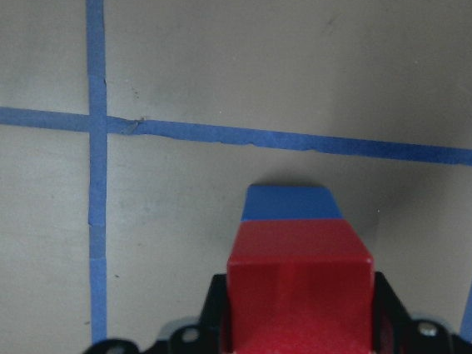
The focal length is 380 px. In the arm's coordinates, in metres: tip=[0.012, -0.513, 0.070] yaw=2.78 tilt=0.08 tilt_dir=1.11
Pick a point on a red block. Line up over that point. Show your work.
Red block: at (300, 274)
Going straight down, the gripper lands at: (297, 296)
Error right in the picture ≈ 0.000 m
Error up in the picture ≈ 0.020 m
Picture right, in the arm's axes = (cos(yaw), sin(yaw)) = (cos(2.78), sin(2.78)) = (-0.935, 0.354)
Picture up, in the arm's axes = (-sin(yaw), cos(yaw)) = (-0.354, -0.935)
Move = error right × picture right + error up × picture up = 0.000 × (-0.935, 0.354) + 0.020 × (-0.354, -0.935) = (-0.007, -0.019) m
Goal = tip + move = (0.012, -0.513) + (-0.007, -0.019) = (0.005, -0.532) m
Distance to move = √((-0.007)² + (-0.019)²) = 0.02025 m
Already lined up (within 0.02 m)? 0.02025 ≥ 0.02, so no
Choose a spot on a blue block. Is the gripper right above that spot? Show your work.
Blue block: at (290, 202)
Going straight down, the gripper lands at: (297, 296)
Error right in the picture ≈ 0.000 m
Error up in the picture ≈ 0.026 m
Picture right, in the arm's axes = (cos(yaw), sin(yaw)) = (cos(2.78), sin(2.78)) = (-0.935, 0.354)
Picture up, in the arm's axes = (-sin(yaw), cos(yaw)) = (-0.354, -0.935)
Move = error right × picture right + error up × picture up = 0.000 × (-0.935, 0.354) + 0.026 × (-0.354, -0.935) = (-0.009, -0.024) m
Goal = tip + move = (0.012, -0.513) + (-0.009, -0.024) = (0.003, -0.537) m
Distance to move = √((-0.009)² + (-0.024)²) = 0.026 m
Lined up (within 0.02 m)? 0.026 ≥ 0.02, so no
